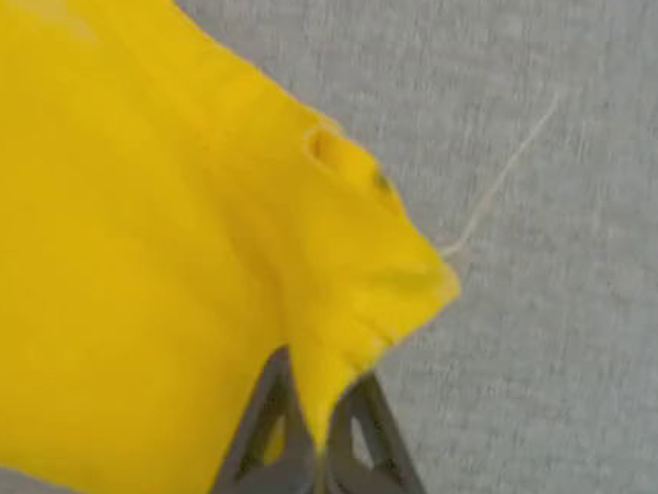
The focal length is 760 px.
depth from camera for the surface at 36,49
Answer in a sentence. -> The surface at 36,49 has a depth from the camera of 15cm.
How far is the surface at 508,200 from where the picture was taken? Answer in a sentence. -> The distance between the lens and the surface at 508,200 is 16cm.
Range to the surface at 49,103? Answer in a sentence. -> Seen from the camera, the surface at 49,103 lies at a depth of 15cm.
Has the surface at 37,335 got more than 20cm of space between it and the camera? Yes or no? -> No.
